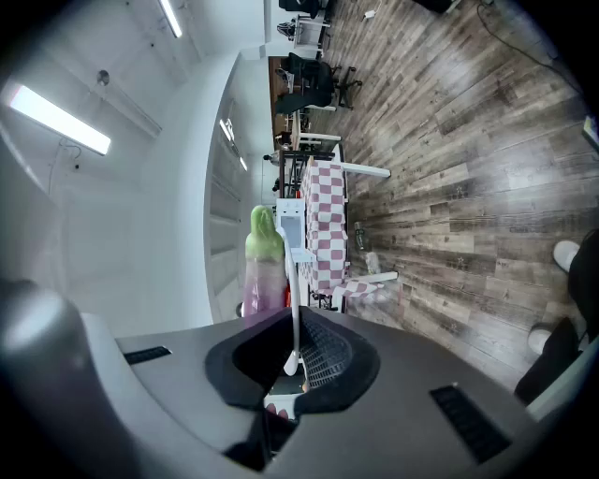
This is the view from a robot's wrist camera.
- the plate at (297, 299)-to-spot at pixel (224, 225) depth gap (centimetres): 477
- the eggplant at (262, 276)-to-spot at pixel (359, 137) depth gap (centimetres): 139
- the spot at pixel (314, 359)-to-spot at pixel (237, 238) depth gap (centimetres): 562
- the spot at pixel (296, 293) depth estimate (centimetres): 10
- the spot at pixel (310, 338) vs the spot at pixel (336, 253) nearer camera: spot at pixel (310, 338)
